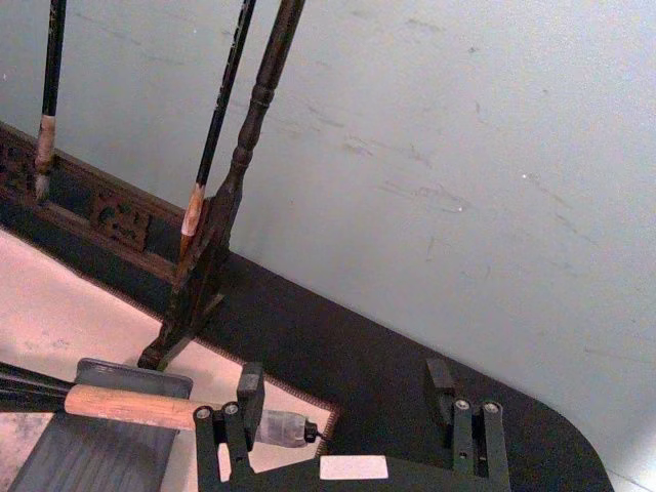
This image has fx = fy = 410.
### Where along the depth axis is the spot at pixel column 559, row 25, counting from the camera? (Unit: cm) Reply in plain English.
32 cm, roughly.

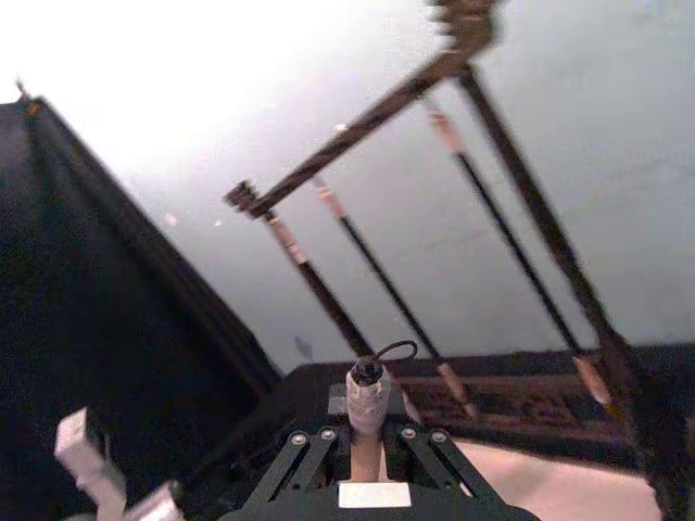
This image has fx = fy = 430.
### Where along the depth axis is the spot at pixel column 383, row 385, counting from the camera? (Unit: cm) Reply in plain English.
13 cm, roughly.

